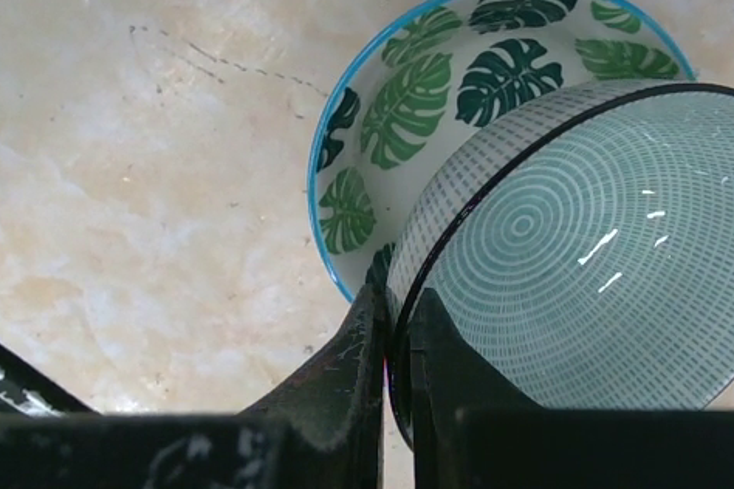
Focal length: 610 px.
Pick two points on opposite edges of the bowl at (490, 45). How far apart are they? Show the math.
True size ~ 10.2 cm
Edges: (308, 201), (621, 0)
Size in pixels = sqrt((621 - 308)**2 + (201 - 0)**2) = 372 px
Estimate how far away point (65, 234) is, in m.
0.222
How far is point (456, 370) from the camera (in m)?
0.088
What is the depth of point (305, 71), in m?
0.212
